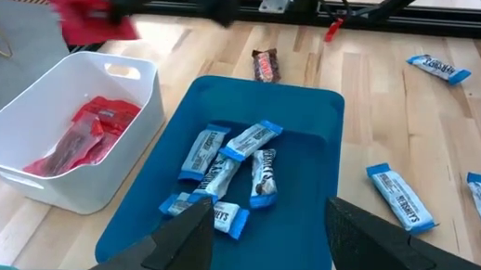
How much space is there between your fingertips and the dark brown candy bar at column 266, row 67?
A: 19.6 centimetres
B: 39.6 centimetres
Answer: B
